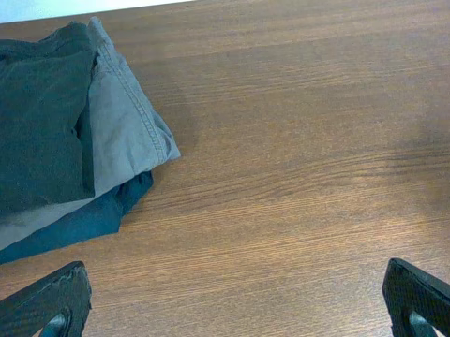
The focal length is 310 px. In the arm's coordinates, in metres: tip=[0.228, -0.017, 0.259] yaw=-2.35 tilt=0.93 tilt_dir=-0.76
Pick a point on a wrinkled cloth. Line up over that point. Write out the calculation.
Wrinkled cloth: pixel (16, 151)
Spot straight below the gripper: (242, 312)
Error right in the picture ≈ -0.217 m
Error up in the picture ≈ 0.131 m
Picture right, in the arm's axes = (cos(yaw), sin(yaw)) = (cos(-2.35), sin(-2.35)) = (-0.703, -0.711)
Picture up, in the arm's axes = (-sin(yaw), cos(yaw)) = (0.711, -0.703)
Move = error right × picture right + error up × picture up = -0.217 × (-0.703, -0.711) + 0.131 × (0.711, -0.703) = (0.246, 0.062) m
Goal = tip + move = (0.228, -0.017) + (0.246, 0.062) = (0.474, 0.045) m
Distance to move = √(0.246² + 0.062²) = 0.254 m
Already lined up (within 0.02 m)? 0.254 ≥ 0.02, so no
